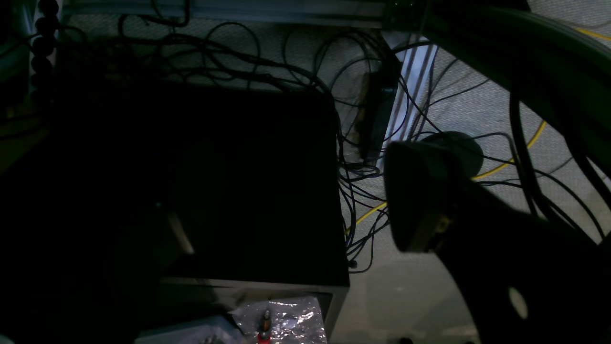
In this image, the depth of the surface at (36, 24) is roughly 48cm.
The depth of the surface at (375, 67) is 60cm.
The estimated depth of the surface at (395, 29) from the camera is 50cm.
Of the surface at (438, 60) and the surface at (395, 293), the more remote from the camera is the surface at (395, 293).
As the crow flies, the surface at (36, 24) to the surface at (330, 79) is 59cm.
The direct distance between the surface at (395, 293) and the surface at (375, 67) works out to 95cm.
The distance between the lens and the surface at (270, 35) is 57cm.
